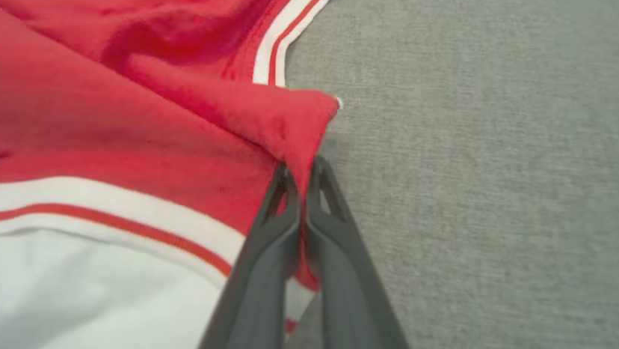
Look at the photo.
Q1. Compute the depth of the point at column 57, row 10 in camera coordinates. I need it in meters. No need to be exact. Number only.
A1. 0.15

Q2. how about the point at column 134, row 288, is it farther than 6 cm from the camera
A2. yes

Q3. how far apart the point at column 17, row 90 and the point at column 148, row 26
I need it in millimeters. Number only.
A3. 58

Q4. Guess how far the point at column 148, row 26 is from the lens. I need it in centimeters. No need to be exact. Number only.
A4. 15

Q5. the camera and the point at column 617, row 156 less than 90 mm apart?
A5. no

